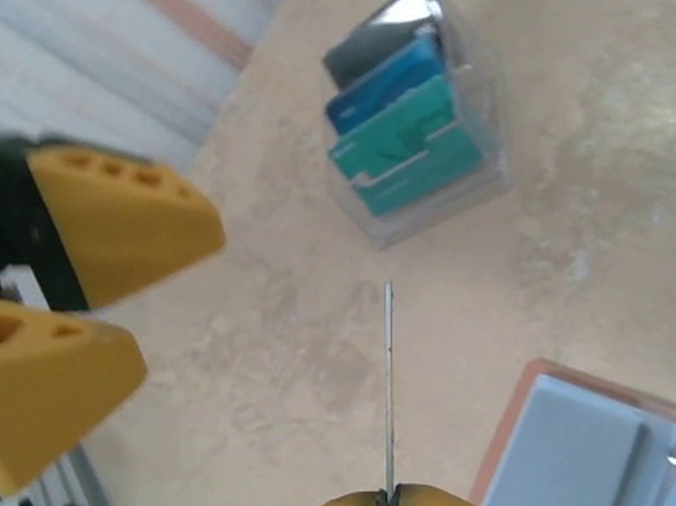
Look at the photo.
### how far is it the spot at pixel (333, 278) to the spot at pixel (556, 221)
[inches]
6.9 inches

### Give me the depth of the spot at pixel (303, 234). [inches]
19.7 inches

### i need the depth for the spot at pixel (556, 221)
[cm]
32.3 centimeters

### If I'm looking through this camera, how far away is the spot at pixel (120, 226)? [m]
0.217 meters

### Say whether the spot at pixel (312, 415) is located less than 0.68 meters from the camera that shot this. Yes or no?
yes

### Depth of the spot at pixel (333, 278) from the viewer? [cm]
44.9 centimeters

